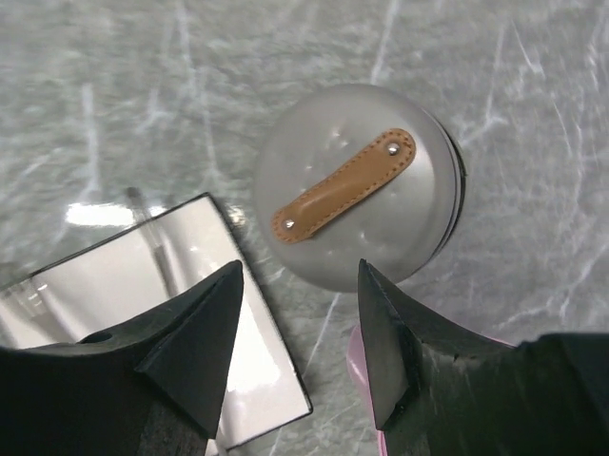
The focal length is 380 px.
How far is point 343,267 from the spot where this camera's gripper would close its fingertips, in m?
0.05

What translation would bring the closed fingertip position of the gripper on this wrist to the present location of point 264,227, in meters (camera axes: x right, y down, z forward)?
(-0.021, -0.018, 0.054)

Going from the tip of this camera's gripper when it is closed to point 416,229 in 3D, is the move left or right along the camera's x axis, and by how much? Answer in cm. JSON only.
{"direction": "right", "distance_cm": 5.7}

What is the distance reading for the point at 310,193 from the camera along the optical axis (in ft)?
0.60

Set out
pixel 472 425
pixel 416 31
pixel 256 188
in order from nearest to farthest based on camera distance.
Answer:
pixel 472 425 → pixel 256 188 → pixel 416 31

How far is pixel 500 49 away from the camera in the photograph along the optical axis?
1.206 ft

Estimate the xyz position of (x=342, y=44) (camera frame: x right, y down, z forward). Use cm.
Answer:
(2.9, -17.6, 36.0)

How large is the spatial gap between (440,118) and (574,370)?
1.201 feet

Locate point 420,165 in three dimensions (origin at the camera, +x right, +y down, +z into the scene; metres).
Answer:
(0.052, -0.029, 0.180)

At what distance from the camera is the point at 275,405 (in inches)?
12.94

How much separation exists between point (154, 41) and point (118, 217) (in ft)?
0.56

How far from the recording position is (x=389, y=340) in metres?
0.09

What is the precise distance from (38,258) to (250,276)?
19.9 centimetres

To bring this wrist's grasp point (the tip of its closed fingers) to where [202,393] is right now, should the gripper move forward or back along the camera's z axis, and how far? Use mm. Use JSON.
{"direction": "back", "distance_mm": 50}

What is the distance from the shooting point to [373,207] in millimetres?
185

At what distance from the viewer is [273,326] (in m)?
0.33

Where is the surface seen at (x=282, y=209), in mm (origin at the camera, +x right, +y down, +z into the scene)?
(-15, -9, 193)

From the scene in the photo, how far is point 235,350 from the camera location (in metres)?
0.34

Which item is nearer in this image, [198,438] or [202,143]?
[198,438]

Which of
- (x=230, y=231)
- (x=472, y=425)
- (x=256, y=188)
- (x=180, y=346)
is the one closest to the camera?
(x=472, y=425)

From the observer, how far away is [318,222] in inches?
7.18

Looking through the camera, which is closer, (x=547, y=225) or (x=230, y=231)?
(x=230, y=231)

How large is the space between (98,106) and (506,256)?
41.6 cm

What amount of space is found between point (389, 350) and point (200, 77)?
0.34 m

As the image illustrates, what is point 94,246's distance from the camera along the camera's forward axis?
33.0 centimetres

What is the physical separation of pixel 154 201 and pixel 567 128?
0.41 m

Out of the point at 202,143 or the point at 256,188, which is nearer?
the point at 256,188
